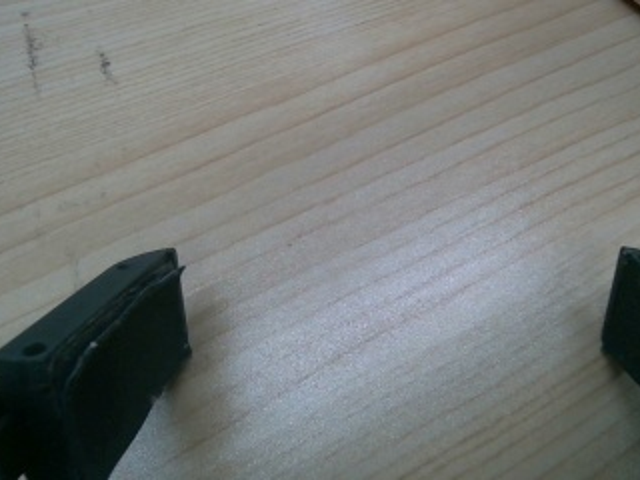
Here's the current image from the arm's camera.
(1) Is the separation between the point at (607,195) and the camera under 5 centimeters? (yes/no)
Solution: No
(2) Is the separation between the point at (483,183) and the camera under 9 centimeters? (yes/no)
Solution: No
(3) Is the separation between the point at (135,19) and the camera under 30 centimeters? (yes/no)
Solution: Yes
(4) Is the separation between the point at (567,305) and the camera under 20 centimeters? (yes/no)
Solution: Yes
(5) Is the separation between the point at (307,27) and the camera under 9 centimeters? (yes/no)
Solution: No
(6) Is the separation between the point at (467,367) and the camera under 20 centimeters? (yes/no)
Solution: Yes
